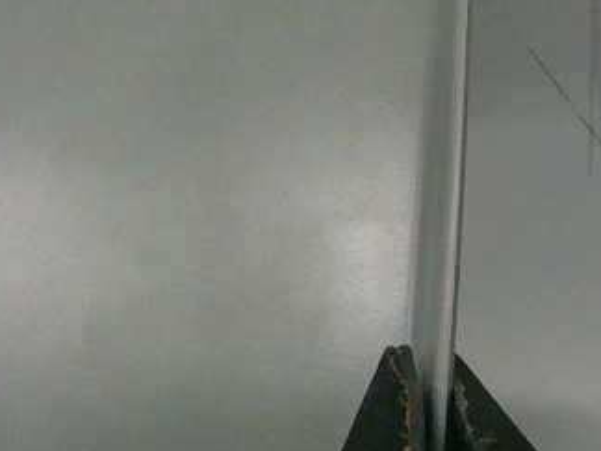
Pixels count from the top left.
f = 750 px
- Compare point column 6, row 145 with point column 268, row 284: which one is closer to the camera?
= point column 268, row 284
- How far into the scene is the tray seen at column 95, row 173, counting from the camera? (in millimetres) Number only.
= 137
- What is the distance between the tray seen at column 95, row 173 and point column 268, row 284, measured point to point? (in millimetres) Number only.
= 42
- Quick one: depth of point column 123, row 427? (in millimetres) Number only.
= 121
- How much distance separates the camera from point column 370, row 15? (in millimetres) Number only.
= 125
